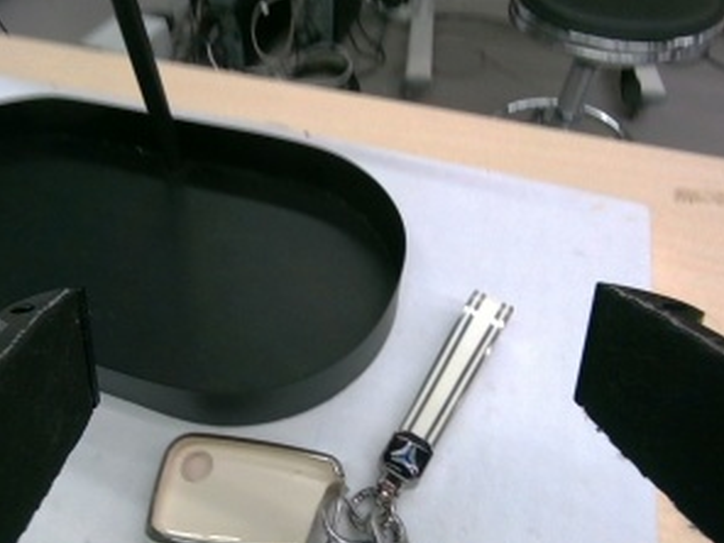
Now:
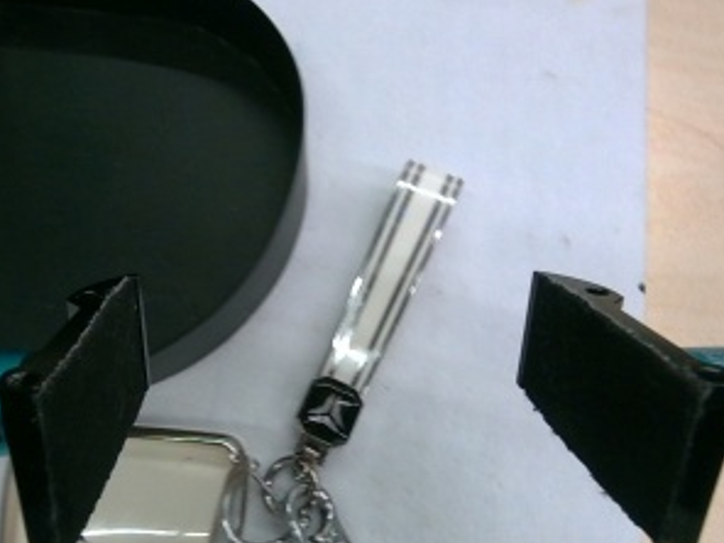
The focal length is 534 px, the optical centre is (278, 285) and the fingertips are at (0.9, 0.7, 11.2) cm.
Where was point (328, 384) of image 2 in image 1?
[406, 437]
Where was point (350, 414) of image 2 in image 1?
[423, 460]
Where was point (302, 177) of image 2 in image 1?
[399, 289]
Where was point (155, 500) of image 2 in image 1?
[269, 497]
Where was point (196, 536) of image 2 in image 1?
[300, 528]
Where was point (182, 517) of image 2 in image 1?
[289, 512]
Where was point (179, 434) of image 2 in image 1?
[294, 449]
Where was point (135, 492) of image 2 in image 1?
[255, 489]
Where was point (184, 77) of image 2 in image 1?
[314, 221]
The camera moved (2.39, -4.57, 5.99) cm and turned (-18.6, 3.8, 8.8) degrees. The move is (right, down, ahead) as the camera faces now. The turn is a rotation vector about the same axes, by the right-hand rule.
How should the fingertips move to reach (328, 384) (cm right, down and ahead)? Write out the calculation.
Match in image 1: (406, 437)
Lens distortion: small
Corrected for the turn = (406, 437) rotated by (18.6, -3.8, -8.8) degrees = (373, 242)
Shift in y = 242 − 384 = -142 px
Pixels from centre = 242 − 285 = -43 px
Depth = (focal length × move down − pixels from centre × move ahead) / shift = (534 × (-4.57) − (-43) × 5.99) / (-142) = (-2440.38 − (-257.57)) / (-142) = -2182.81 / (-142) = 15.4 cm
Right of the camera = (x − centre x) × depth / focal length = (328 − 278) × 15.4 / 534 = 1.4 cm
Down from the camera = (y − centre y) × depth / focal length = (384 − 285) × 15.4 / 534 = 2.9 cm
From the fingertips = (right, down, depth) − fingertips = (1.4, 2.9, 15.4) − (0.9, 0.7, 11.2) = (0.5, 2.2, 4.2) cm
Would the fingertips close on that exact spot? no
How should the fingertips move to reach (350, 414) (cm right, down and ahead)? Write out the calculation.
Match in image 1: (423, 460)
Lens distortion: small
Corrected for the turn = (423, 460) rotated by (18.6, -3.8, -8.8) degrees = (391, 260)
Shift in y = 260 − 414 = -154 px
Pixels from centre = 260 − 285 = -25 px
Depth = (focal length × move down − pixels from centre × move ahead) / shift = (534 × (-4.57) − (-25) × 5.99) / (-154) = (-2440.38 − (-149.75)) / (-154) = -2290.63 / (-154) = 14.9 cm
Right of the camera = (x − centre x) × depth / focal length = (350 − 278) × 14.9 / 534 = 2.0 cm
Down from the camera = (y − centre y) × depth / focal length = (414 − 285) × 14.9 / 534 = 3.6 cm
From the fingertips = (right, down, depth) − fingertips = (2.0, 3.6, 14.9) − (0.9, 0.7, 11.2) = (1.1, 2.9, 3.7) cm
Would the fingertips close on that exact spot? no
